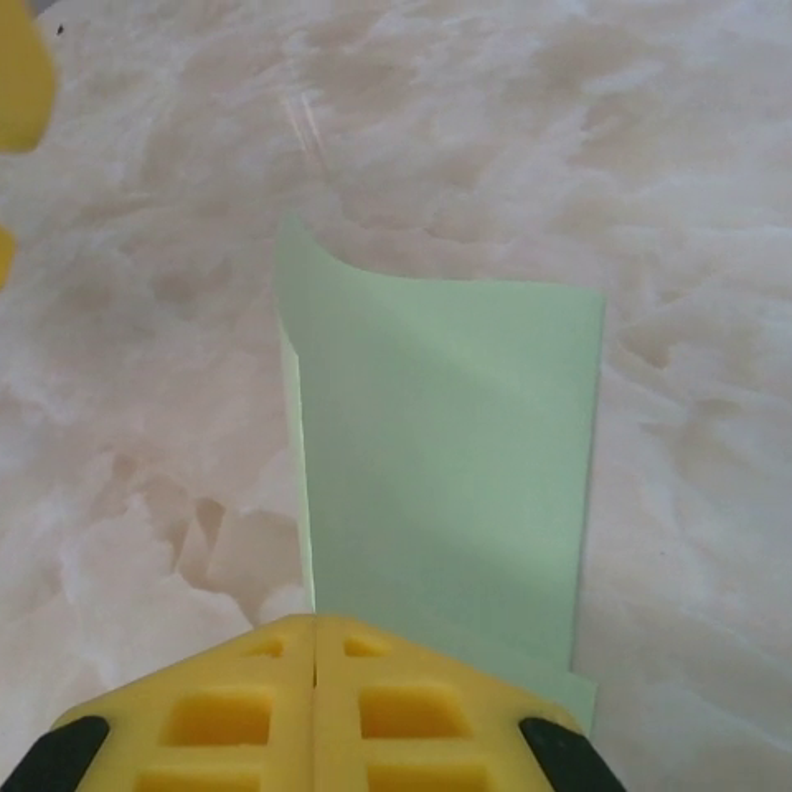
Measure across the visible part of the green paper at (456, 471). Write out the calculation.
Actual span ≈ 6.7 cm
Edge pixels: (301, 468), (586, 475)
Apparent span = √((586 − 301)² + (475 − 468)²) = 285 px
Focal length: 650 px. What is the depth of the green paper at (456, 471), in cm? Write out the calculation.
Distance from the camera = focal length × actual span ÷ apparent span = 650 × 6.7 ÷ 285 = 15.3 cm
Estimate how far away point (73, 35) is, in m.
0.447
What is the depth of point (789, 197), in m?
0.168
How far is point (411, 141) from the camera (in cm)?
23.9
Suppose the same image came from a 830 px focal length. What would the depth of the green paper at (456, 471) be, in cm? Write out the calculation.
Distance from the camera = focal length × actual span ÷ apparent span = 830 × 6.7 ÷ 285 = 19.5 cm
